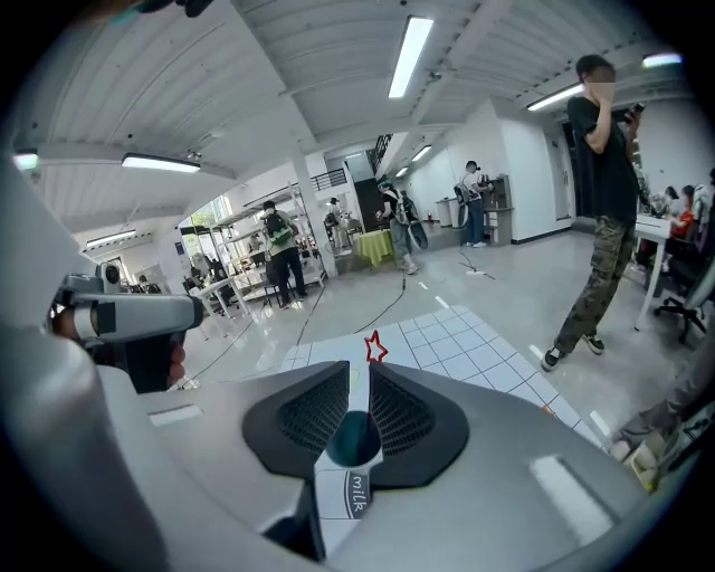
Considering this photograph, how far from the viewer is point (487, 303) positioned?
140.6cm

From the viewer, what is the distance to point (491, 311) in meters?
1.299

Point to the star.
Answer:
(377,350)

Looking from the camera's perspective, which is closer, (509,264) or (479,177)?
(509,264)

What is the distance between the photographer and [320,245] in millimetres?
3309

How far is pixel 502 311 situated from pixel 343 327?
1.553 metres

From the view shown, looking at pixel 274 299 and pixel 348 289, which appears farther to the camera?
pixel 274 299

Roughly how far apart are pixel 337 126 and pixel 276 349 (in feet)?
12.441

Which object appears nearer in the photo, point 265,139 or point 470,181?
point 265,139

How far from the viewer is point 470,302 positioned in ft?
4.980

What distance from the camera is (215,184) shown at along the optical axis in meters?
2.705

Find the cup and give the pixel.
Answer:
(355, 439)

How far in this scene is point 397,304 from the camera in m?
1.894

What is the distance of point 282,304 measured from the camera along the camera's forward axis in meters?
2.832

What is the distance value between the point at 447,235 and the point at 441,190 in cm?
194.5

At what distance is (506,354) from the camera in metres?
0.311

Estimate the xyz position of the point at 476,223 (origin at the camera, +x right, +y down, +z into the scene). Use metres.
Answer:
(2.279, -1.120, 2.789)

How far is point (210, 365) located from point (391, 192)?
3430 millimetres

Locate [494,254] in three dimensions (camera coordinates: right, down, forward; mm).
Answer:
(2283, -466, 2377)
